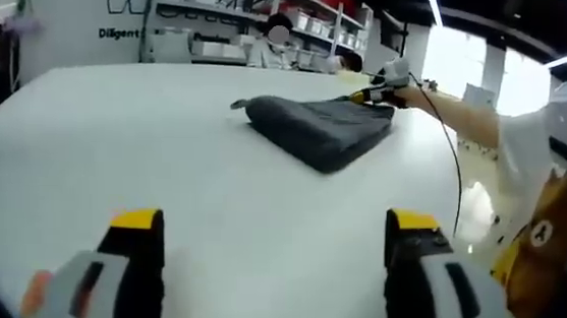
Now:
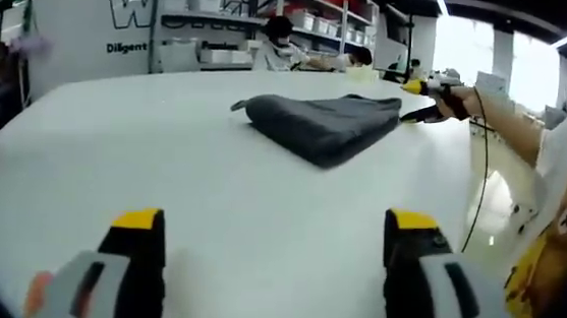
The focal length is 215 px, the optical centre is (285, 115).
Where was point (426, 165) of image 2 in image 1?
[417, 174]
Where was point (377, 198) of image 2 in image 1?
[372, 205]
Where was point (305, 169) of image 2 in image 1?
[305, 173]
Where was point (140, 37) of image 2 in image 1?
[133, 23]
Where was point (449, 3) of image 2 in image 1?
[444, 14]
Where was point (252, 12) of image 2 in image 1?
[247, 7]
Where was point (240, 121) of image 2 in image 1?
[239, 120]
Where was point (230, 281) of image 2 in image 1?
[246, 285]
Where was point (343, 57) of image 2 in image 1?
[334, 59]
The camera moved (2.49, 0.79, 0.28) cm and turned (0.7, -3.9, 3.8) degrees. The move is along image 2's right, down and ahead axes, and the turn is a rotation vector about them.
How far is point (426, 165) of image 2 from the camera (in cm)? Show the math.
Match in image 1: (417, 174)
Lens distortion: too large to triangulate
Depth ~ 28.5 cm
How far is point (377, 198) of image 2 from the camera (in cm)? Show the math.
Match in image 1: (372, 205)
Lens distortion: too large to triangulate
Depth ~ 20.9 cm
